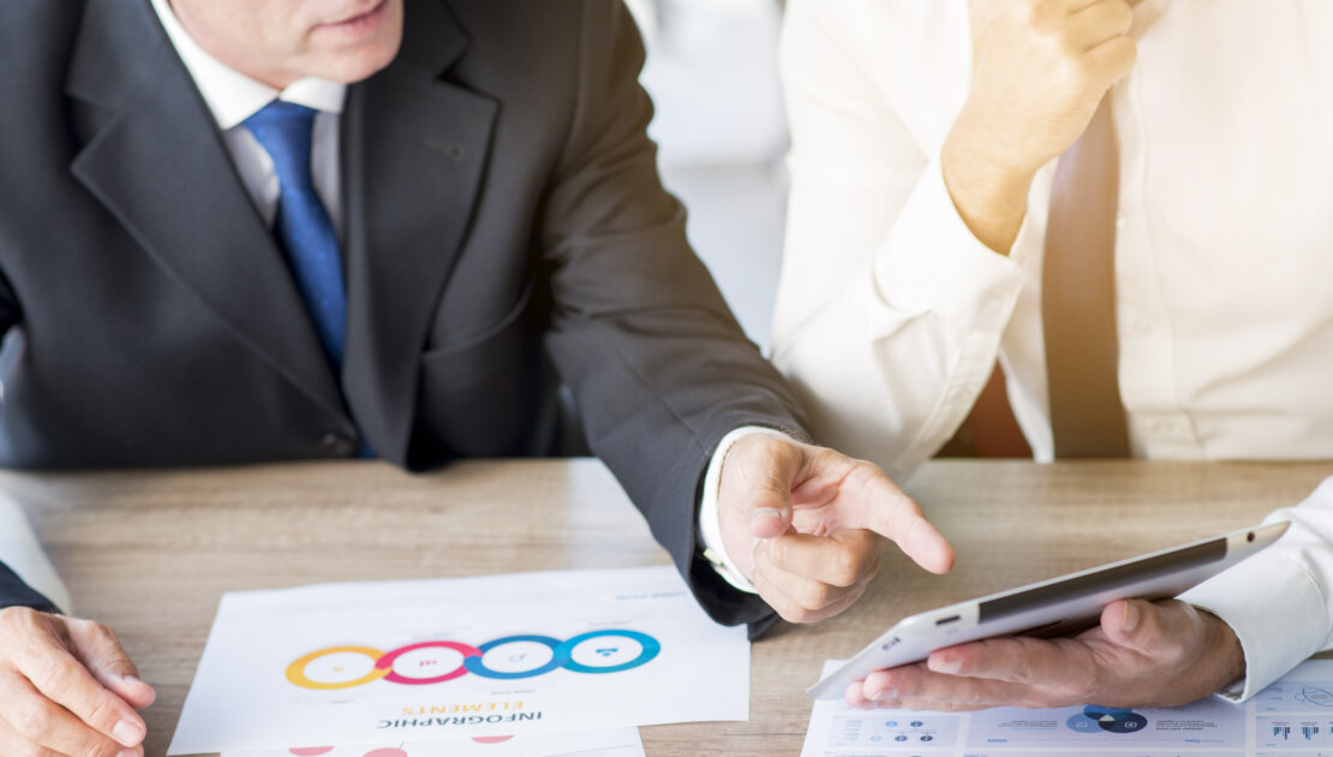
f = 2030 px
The digital tablet near <1050, 602>: how long? [centimeters] Reply in plain English.
=> End to end, the digital tablet near <1050, 602> spans about 21.1 cm.
How distant is the white sleeve cuff near <713, 514> from the digital tablet near <1050, 602>? [centimeters] Reply in plain English.
=> The segment joining the digital tablet near <1050, 602> and the white sleeve cuff near <713, 514> has a length of 24.6 cm.
When you look at this photo, can you tell me which of the two, the white sleeve cuff near <713, 514> or the digital tablet near <1050, 602>, is positioned farther away from the camera that took it? Reply in plain English.
=> For the white sleeve cuff near <713, 514> versus the digital tablet near <1050, 602>, the deeper object is the white sleeve cuff.
